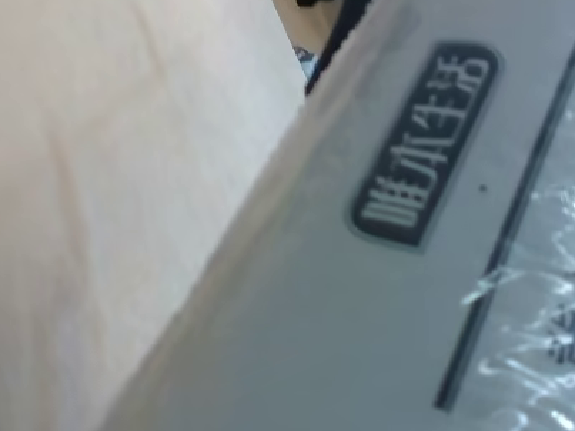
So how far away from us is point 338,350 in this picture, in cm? Around 9.0 centimetres.
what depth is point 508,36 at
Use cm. Around 11.4 centimetres.
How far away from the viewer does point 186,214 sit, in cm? Around 49.3 centimetres.
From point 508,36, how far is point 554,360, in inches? Around 1.8 inches.
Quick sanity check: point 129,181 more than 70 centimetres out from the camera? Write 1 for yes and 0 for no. 0
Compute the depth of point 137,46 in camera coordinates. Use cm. Around 50.3 centimetres.
